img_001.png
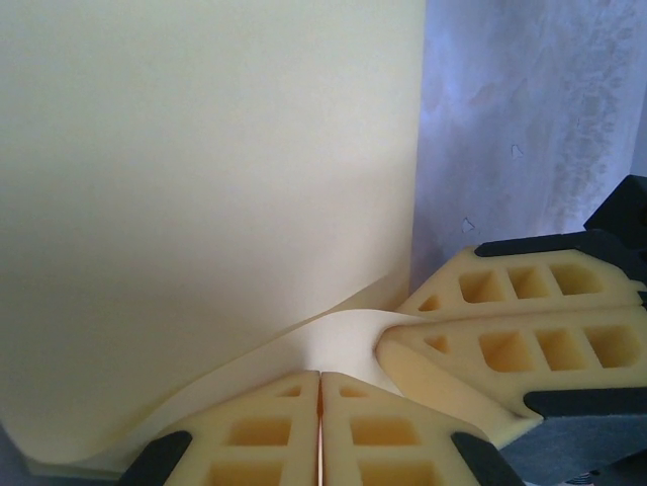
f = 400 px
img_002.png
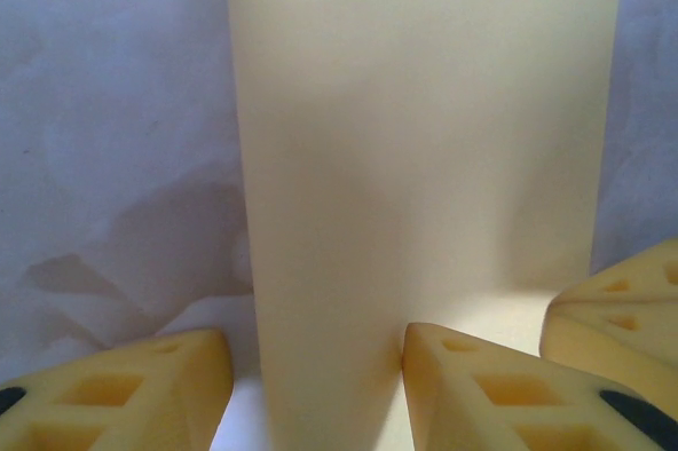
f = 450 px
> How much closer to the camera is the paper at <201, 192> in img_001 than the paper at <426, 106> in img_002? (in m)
0.026 meters.
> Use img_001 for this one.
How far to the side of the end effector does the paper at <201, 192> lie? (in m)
Left: 0.020 meters.
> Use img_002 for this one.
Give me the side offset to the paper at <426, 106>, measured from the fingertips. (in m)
Right: 0.024 meters.
